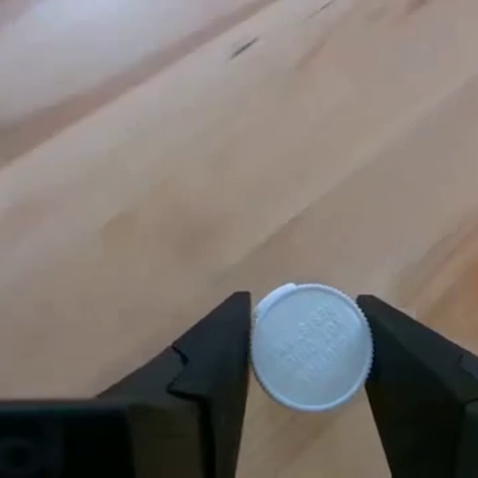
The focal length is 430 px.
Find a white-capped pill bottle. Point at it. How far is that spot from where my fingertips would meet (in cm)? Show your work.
Where the fingertips would meet: at (309, 318), depth ≈ 11.0 cm
White-capped pill bottle: at (310, 347), depth ≈ 9.1 cm
Forward = object depth − fingertip depth = 9.1 − 11.0 = -1.9 cm
Right of the fingertips ≈ -0.2 cm
Down from the fingertips ≈ 0.3 cm
Straight-line distance = √(forward² + right² + down²) = √((-1.9)² + (-0.2)² + 0.3²) = 1.9 cm
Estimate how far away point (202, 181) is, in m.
0.19
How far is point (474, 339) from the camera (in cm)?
17.6
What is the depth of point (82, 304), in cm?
17.1
